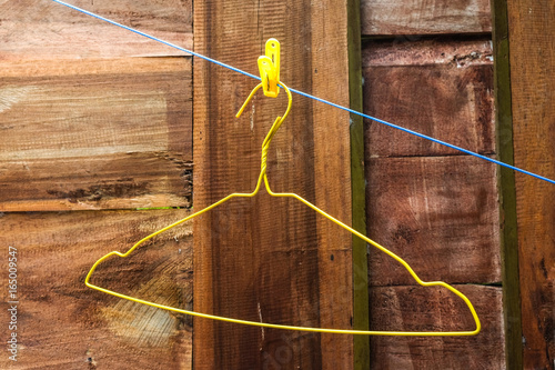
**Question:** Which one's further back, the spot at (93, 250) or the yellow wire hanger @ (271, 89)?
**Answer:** spot at (93, 250)

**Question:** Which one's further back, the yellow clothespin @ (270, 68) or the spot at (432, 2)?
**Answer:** spot at (432, 2)

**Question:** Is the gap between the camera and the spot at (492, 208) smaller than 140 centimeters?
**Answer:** yes

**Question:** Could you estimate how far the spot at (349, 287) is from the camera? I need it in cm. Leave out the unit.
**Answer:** 73.9

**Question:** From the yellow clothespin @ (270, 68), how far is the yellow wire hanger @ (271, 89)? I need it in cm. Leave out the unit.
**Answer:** 2.2

